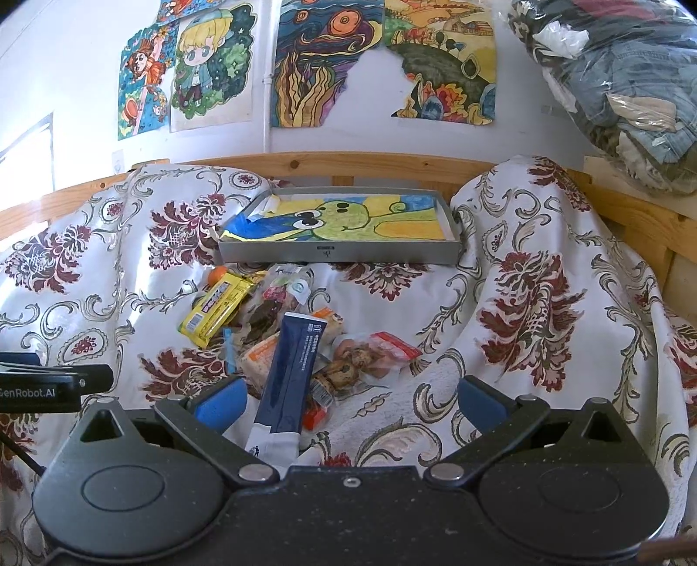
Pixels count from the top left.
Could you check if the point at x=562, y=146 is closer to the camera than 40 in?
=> yep
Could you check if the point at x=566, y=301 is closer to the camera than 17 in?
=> yep
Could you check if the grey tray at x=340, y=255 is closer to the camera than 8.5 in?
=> nope
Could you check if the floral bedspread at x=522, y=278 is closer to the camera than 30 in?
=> yep
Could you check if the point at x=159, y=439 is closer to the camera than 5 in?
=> yep
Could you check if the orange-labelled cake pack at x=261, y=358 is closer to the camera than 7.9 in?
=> nope
